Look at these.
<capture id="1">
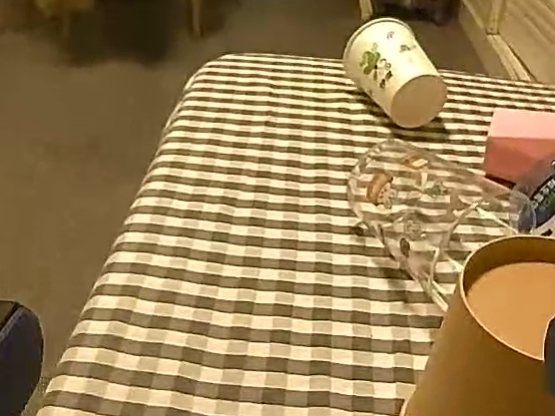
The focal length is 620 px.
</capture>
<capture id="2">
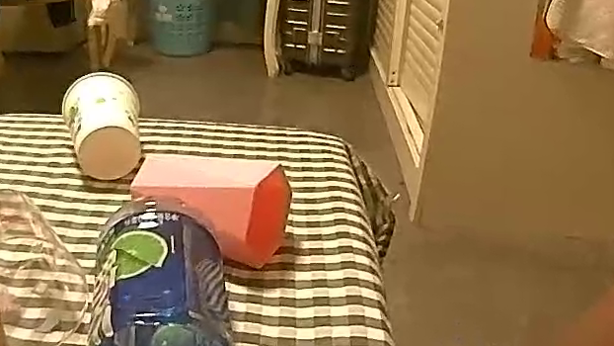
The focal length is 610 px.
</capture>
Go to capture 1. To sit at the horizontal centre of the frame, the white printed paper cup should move left.
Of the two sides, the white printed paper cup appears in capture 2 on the left.
